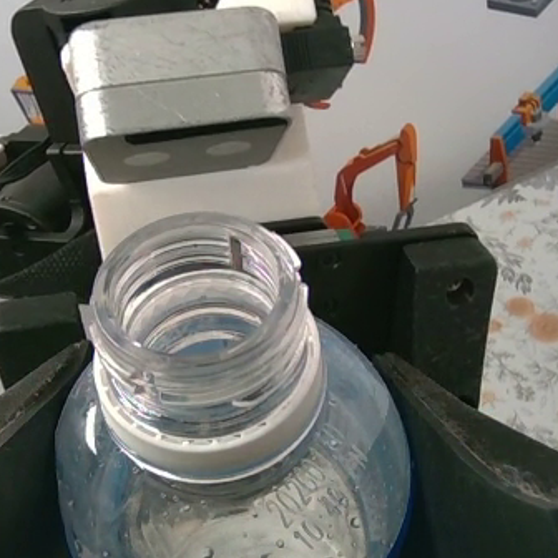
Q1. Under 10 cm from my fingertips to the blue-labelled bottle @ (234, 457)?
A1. yes

